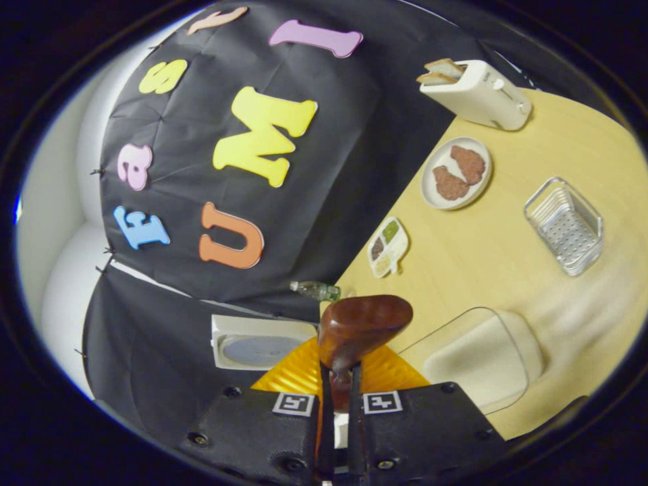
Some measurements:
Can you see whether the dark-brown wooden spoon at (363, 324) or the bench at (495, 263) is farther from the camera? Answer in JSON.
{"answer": "bench"}
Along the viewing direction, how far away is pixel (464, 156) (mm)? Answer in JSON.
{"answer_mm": 384}
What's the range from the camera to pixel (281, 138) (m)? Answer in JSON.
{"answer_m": 0.648}
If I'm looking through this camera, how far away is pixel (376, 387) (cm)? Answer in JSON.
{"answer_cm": 7.5}
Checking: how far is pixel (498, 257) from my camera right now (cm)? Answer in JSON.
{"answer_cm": 27.3}
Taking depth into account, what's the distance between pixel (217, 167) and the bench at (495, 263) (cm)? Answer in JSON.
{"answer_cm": 87.4}
